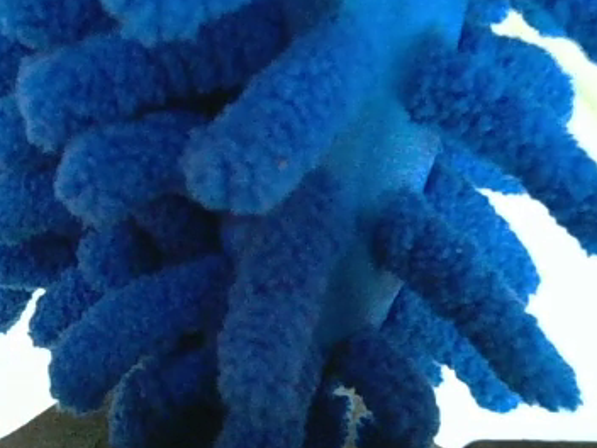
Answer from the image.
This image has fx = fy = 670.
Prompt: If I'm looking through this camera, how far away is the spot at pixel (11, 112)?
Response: 7.5 cm.

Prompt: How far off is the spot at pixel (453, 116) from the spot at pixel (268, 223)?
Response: 2.3 cm.

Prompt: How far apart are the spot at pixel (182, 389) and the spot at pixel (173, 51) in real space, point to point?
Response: 3.8 cm.

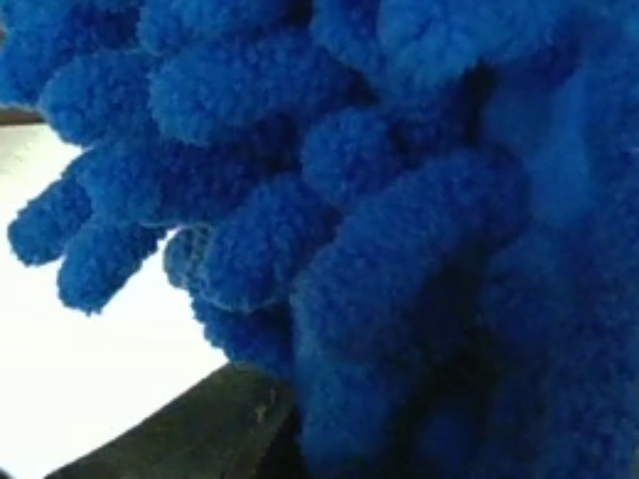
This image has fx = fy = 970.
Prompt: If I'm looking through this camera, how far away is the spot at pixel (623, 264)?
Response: 7.2 cm.

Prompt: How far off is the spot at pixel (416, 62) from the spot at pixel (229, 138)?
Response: 2.1 cm.

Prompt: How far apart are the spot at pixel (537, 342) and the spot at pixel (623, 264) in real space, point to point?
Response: 1.0 cm.

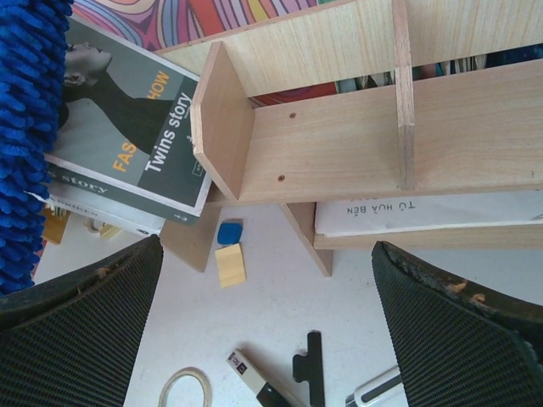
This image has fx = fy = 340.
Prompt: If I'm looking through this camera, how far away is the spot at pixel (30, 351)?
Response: 6.9 cm.

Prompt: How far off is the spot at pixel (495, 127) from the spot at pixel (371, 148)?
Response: 11.4 cm.

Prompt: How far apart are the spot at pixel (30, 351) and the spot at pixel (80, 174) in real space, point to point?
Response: 27.9 cm.

